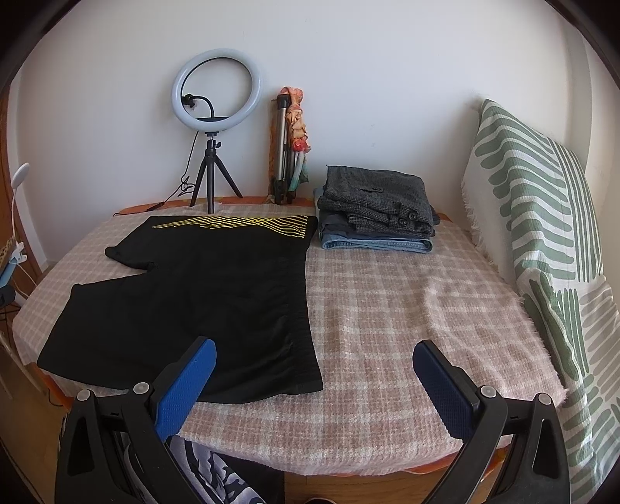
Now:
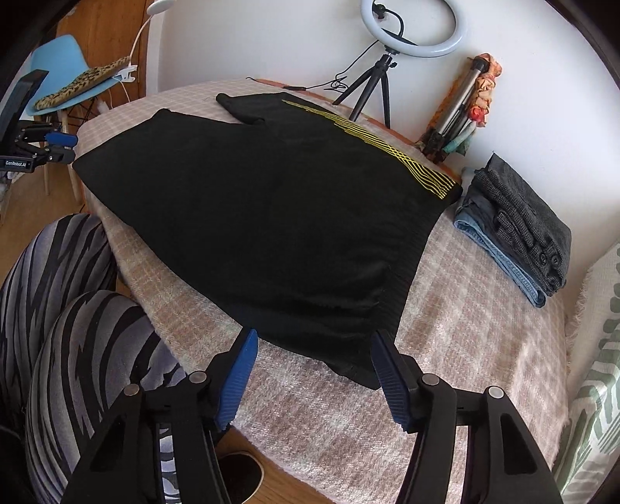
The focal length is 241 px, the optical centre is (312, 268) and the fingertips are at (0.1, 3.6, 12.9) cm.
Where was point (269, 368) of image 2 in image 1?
[259, 416]
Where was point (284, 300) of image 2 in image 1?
[241, 376]
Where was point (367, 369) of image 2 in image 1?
[309, 381]
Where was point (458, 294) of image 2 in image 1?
[348, 297]
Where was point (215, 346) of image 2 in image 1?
[223, 423]
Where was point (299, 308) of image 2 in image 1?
[251, 375]
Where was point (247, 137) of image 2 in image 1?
[151, 281]
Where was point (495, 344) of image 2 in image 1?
[400, 306]
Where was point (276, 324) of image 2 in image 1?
[246, 391]
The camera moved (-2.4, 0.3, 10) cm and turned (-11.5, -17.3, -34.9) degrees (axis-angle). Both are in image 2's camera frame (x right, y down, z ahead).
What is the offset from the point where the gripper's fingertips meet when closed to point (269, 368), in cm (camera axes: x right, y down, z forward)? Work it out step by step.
In image 1: (259, 416)
Lens distortion: too large to triangulate
Estimated depth ≈ 14.5 cm
Right of the camera ≈ -2.8 cm
Down from the camera ≈ 6.5 cm
From the fingertips = (right, down, depth) - fingertips = (-2.8, 6.5, 14.5) - (0.1, 3.6, 12.9) = (-2.9, 2.9, 1.6) cm
Between the fingers? no
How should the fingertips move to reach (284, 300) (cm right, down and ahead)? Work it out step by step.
In image 1: (241, 376)
Lens distortion: too large to triangulate
Estimated depth ≈ 15.9 cm
Right of the camera = (x - centre x) · depth / focal length = (284 - 312) · 15.9 / 241 = -1.8 cm
Down from the camera = (y - centre y) · depth / focal length = (300 - 268) · 15.9 / 241 = 2.1 cm
From the fingertips = (right, down, depth) - fingertips = (-1.8, 2.1, 15.9) - (0.1, 3.6, 12.9) = (-1.9, -1.5, 3.0) cm
Between the fingers? no
